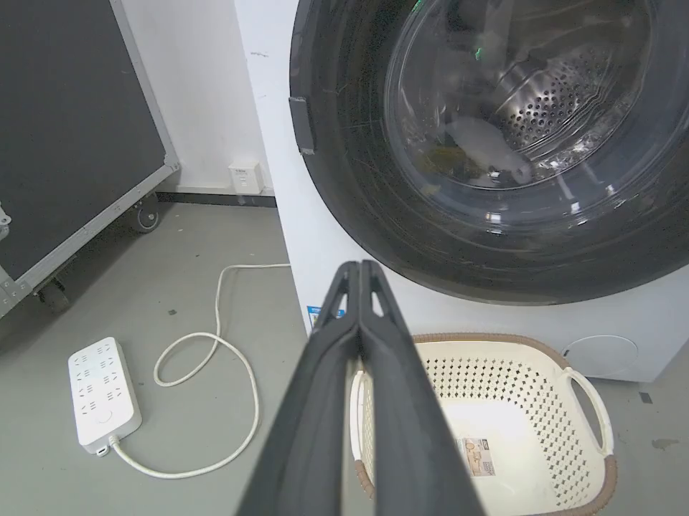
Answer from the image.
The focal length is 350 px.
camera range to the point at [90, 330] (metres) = 0.837
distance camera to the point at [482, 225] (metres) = 0.429
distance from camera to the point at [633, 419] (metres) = 0.537
